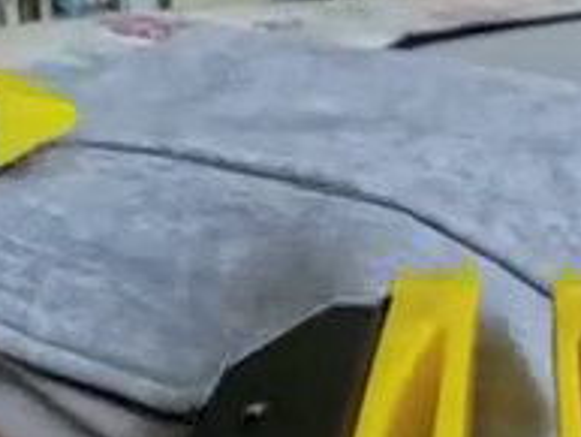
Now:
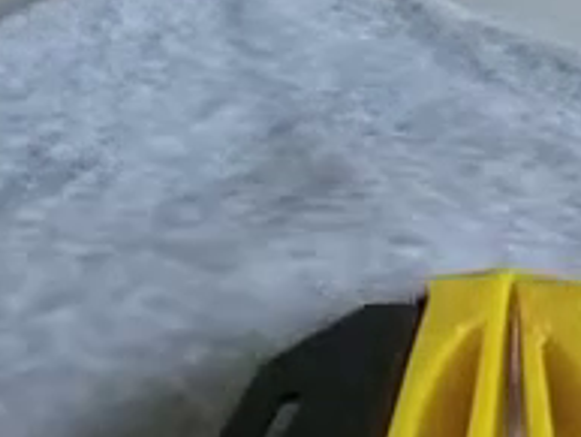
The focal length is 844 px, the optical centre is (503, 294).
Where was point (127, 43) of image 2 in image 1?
[349, 114]
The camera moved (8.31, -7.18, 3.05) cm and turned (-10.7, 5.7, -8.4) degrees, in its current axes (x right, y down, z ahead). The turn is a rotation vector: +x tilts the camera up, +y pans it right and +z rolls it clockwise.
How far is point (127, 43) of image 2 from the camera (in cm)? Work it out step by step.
In image 1: (349, 114)
Lens distortion: too large to triangulate
Depth ≈ 39.9 cm
